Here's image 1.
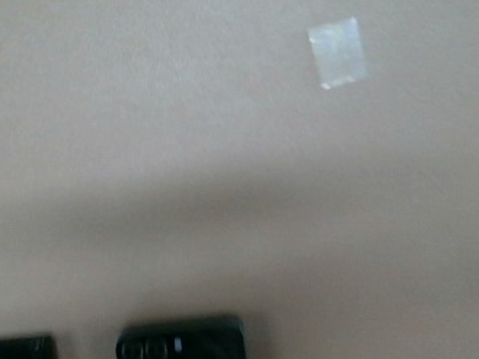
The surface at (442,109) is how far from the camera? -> Looks like 30.6 centimeters.
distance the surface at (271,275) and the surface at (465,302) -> Approximately 10.8 centimeters.
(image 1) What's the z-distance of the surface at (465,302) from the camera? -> Roughly 31.9 centimeters.
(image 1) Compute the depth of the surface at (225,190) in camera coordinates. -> Close to 30.5 centimeters.
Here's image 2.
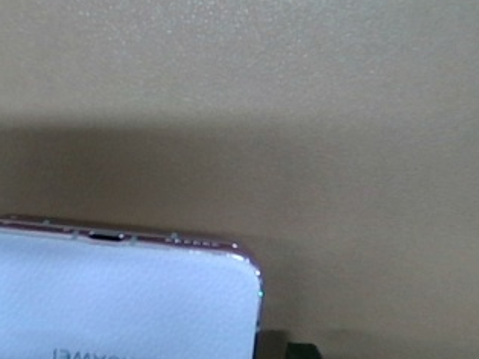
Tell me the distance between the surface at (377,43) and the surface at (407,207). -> Around 4.2 centimeters, point to point.
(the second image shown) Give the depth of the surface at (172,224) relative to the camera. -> Roughly 15.1 centimeters.
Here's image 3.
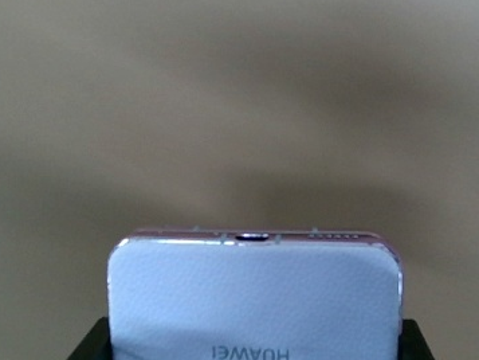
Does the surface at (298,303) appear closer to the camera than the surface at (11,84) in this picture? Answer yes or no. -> yes
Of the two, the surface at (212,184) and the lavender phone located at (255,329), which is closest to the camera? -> the lavender phone located at (255,329)
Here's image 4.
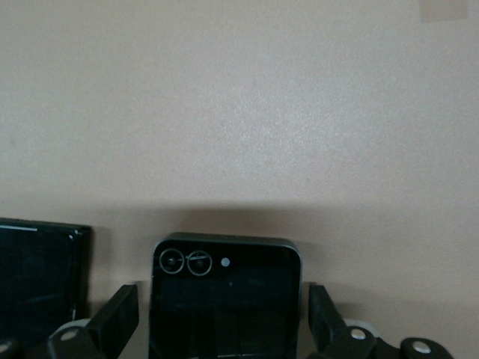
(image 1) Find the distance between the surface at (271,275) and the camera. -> 31.2 centimeters.
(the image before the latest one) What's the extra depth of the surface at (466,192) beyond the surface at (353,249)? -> The surface at (466,192) is farther by 9.2 centimeters.
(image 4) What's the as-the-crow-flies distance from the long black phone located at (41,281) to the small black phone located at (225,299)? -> Around 9.1 centimeters.
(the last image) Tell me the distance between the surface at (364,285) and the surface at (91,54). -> About 18.6 centimeters.
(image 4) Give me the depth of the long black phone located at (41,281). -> Depth: 14.2 centimeters.
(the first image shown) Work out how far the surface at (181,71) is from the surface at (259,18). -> ~4.8 centimeters
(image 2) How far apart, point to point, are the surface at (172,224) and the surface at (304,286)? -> Estimated: 3.8 centimeters.
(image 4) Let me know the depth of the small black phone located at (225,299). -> Close to 14.0 centimeters.
